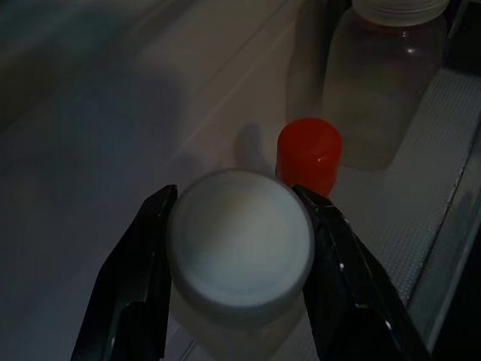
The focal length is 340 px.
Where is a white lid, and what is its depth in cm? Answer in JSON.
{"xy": [240, 239], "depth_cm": 7.9}
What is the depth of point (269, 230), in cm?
8.0
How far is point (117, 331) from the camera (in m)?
0.062
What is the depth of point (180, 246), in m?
0.079
